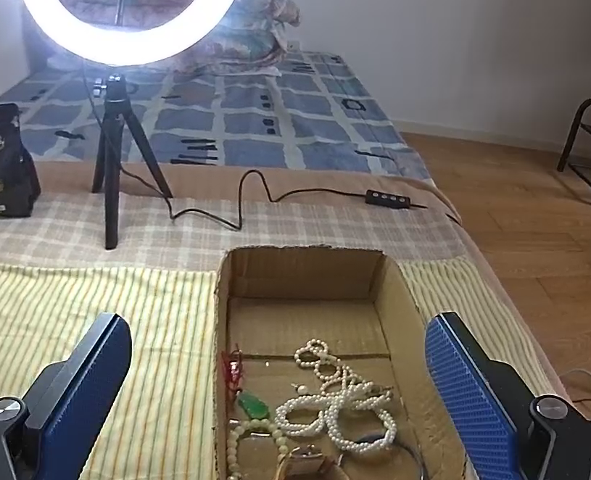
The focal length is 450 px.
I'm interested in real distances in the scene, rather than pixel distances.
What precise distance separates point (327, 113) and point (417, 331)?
0.771 m

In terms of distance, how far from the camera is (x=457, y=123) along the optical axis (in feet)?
6.173

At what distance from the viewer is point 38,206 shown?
1.795ft

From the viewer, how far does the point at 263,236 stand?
564mm

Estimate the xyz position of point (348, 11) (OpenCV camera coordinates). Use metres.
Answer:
(0.212, -0.872, 1.552)

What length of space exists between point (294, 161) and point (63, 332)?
51.3cm

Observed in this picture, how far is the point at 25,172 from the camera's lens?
50.5cm

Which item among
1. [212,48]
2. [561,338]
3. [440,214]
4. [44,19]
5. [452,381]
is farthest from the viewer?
[212,48]

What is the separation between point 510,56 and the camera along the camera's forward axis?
1.693 metres

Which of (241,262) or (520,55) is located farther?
(520,55)

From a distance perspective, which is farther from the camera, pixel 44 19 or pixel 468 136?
pixel 468 136

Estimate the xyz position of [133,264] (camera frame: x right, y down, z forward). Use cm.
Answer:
(-18.1, 3.0, 48.0)

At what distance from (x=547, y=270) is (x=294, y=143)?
2.770 ft

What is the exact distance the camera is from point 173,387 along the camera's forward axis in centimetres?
36.2

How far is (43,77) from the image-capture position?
106.3cm

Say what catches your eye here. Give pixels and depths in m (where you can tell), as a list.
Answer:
- watch [312,476]: 0.302 m
- thin bangle [423,474]
- green pendant [251,404]: 0.354 m

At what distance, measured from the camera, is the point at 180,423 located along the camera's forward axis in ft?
1.097

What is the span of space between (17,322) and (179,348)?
0.172 metres
